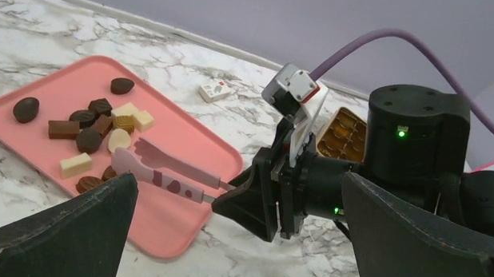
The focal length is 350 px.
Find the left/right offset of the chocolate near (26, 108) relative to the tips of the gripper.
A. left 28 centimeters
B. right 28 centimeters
A
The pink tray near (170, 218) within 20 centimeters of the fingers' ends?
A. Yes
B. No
B
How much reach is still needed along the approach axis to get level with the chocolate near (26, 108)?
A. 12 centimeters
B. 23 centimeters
B
